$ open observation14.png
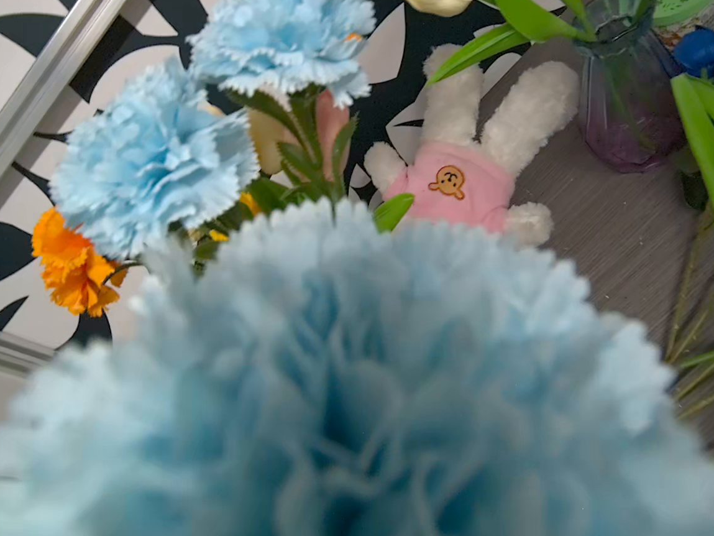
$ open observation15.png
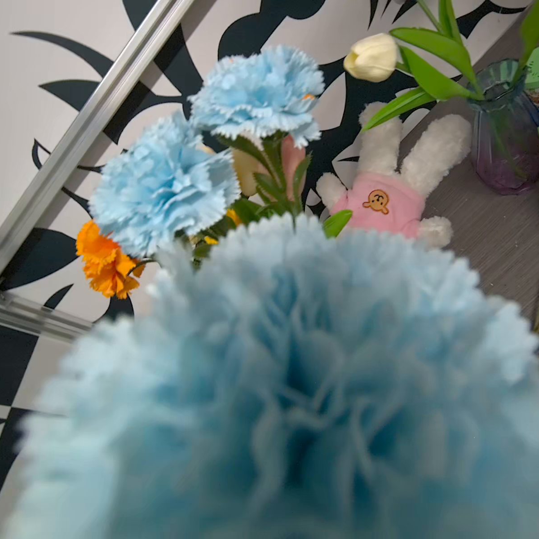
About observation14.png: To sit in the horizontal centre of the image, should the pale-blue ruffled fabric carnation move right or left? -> Right.
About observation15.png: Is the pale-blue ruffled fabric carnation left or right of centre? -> Left.
